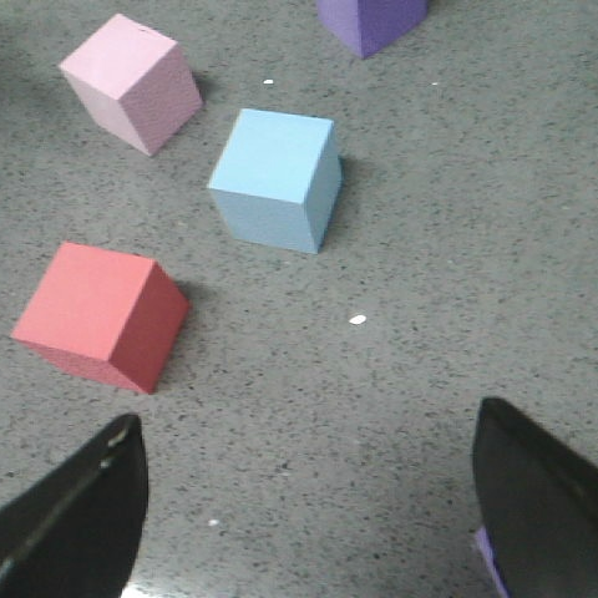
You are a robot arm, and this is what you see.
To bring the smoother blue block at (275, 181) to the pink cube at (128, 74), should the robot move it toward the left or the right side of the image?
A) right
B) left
B
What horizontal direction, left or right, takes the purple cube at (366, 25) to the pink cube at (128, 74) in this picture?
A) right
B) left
B
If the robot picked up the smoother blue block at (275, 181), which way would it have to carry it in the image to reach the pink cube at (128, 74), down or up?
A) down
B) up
B
